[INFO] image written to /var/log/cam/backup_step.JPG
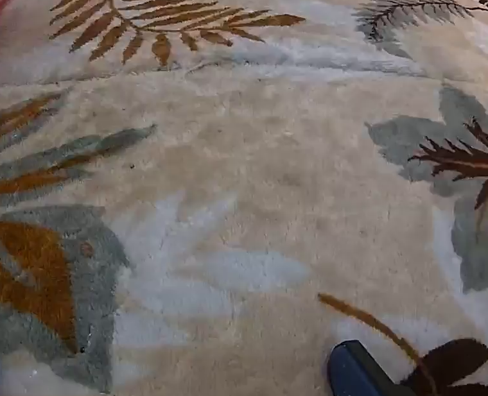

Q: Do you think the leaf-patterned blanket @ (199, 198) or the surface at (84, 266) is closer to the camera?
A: The surface at (84, 266)
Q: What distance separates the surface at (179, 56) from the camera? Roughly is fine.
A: Approximately 195 mm
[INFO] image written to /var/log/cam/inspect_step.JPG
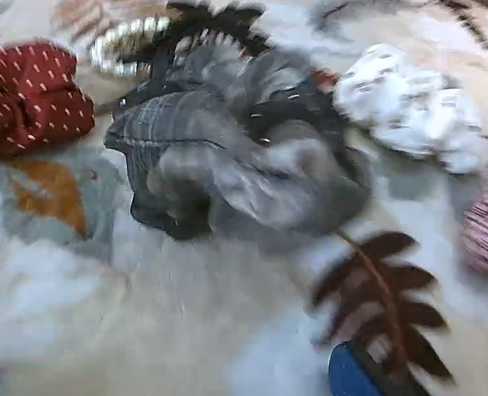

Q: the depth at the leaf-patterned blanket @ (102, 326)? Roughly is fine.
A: Approximately 115 mm
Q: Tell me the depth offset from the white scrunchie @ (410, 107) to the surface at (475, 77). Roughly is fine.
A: Approximately 104 mm
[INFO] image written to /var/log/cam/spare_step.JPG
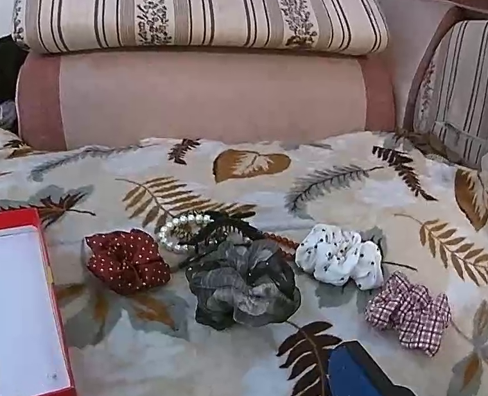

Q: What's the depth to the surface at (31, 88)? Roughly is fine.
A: Approximately 665 mm
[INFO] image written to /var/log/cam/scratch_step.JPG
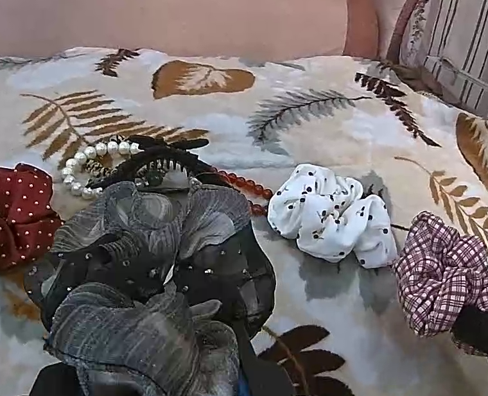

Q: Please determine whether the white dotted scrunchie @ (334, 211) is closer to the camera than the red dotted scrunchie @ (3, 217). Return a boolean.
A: False
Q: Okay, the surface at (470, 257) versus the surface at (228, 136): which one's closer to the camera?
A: The surface at (470, 257)
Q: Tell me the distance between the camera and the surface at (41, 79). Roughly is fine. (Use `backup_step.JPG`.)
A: Approximately 173 mm
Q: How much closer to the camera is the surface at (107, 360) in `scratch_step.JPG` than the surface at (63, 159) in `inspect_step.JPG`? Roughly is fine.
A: 82 mm
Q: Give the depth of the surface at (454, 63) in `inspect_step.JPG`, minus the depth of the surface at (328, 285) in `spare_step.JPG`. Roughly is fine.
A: -80 mm
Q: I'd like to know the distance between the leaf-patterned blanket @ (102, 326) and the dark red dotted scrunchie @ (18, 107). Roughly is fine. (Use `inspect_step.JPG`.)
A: Approximately 106 mm
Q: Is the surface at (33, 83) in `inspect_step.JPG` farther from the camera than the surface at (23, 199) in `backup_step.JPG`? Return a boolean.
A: True
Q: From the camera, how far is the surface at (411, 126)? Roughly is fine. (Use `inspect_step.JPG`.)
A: Approximately 182 mm
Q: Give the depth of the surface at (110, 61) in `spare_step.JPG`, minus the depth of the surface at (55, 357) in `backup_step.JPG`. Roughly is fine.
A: 583 mm
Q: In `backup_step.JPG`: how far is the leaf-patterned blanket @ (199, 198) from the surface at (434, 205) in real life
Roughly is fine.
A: Approximately 97 mm
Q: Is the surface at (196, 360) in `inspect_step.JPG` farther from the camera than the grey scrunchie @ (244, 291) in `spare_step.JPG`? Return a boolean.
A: False
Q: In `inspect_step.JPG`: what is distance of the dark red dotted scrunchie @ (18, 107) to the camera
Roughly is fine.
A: Approximately 152 mm
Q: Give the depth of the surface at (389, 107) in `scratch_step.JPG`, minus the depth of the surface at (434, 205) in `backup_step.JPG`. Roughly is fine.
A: 357 mm
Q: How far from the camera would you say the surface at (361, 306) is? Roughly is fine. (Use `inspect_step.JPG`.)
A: Approximately 136 mm
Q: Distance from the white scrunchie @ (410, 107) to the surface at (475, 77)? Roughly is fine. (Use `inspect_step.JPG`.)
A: Approximately 169 mm
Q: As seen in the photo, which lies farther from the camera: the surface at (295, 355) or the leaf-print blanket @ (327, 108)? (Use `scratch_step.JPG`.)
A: The leaf-print blanket @ (327, 108)
